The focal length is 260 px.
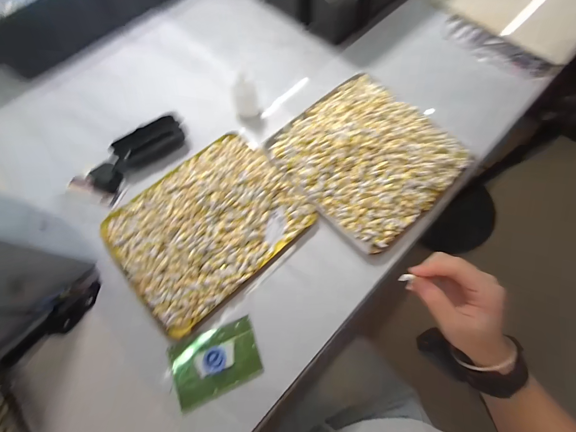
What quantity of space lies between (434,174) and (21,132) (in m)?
0.64

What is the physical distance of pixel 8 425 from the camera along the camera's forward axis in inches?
11.13

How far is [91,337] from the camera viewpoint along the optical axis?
1.047 ft

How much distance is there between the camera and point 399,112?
1.329 feet

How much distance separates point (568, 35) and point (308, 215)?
0.58 meters

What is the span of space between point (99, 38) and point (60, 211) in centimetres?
35.1

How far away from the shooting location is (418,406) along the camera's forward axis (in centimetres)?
43.7

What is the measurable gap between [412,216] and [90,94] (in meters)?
0.55

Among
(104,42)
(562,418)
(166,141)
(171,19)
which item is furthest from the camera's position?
(171,19)

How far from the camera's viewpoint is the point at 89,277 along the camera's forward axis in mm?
336

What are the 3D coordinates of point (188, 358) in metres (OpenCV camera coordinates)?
(-0.119, 0.172, 0.309)

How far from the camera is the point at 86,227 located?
14.15 inches

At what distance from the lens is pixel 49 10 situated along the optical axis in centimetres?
41.8

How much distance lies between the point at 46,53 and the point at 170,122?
276mm

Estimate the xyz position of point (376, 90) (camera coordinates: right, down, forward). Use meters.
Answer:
(0.146, -0.207, 0.426)

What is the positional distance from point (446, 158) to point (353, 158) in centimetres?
13.3

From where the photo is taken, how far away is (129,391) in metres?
0.30

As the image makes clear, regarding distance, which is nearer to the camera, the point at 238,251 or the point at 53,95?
the point at 238,251

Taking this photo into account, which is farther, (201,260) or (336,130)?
(336,130)

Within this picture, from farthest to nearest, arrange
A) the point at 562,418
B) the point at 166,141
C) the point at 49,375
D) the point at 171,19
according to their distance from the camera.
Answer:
the point at 171,19 > the point at 166,141 > the point at 49,375 > the point at 562,418

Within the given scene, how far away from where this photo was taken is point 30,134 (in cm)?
41.1

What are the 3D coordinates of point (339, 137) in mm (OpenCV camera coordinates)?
(76, -115, 381)

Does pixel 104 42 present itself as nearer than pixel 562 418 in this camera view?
No
